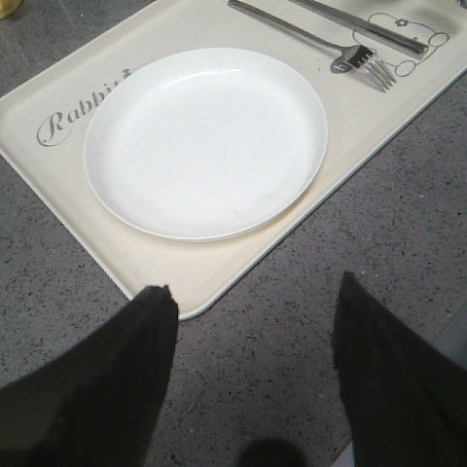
Prompt: Looking at the picture, what's the actual width of the plate?
a) 0.183 m b) 0.048 m c) 0.094 m
Response: a

Prompt: What is the true 3D distance from the fork at pixel (357, 57) to the plate at pixel (206, 143)?
a) 0.092 m b) 0.152 m
Response: b

Prompt: How far away from the viewer does the tray sit?
a) 0.238 m b) 0.407 m
Response: b

